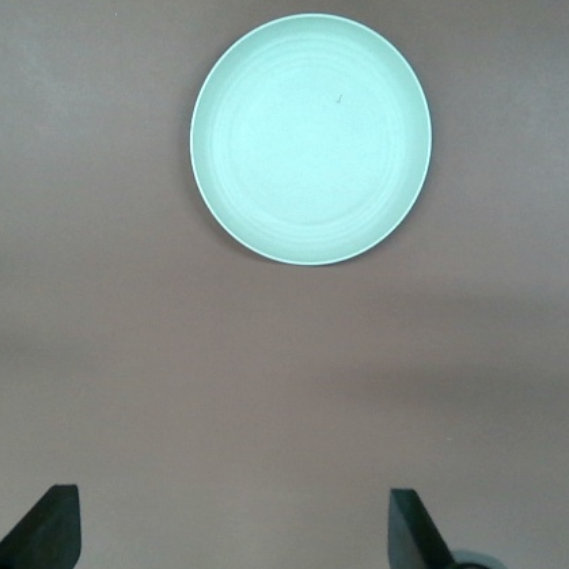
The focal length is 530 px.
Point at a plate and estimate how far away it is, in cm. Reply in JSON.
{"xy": [311, 143], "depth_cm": 50.7}
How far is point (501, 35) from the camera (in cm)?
48.3
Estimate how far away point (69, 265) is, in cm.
54.5
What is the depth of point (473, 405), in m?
0.570
